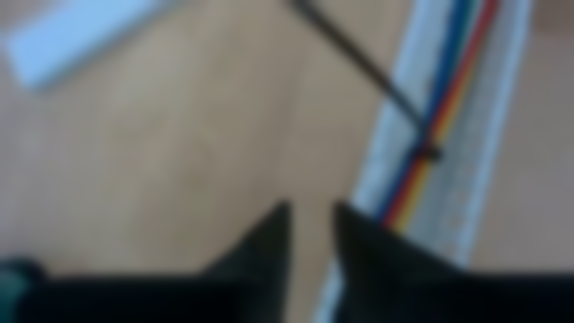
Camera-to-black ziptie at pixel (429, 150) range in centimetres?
Maybe 16.9 cm.

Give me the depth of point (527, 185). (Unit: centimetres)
16.0 cm from the camera.

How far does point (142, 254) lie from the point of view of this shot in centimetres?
Looks like 18.1 cm.

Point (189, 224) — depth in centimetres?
Roughly 18.0 cm from the viewpoint.

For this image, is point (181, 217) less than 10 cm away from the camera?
No.

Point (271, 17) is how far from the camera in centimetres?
I'd say 20.5 cm.

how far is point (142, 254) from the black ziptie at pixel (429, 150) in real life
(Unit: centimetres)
Estimated: 18.6 cm.

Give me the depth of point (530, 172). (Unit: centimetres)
16.1 cm.

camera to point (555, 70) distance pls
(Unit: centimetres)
The camera is 17.3 cm from point (555, 70).

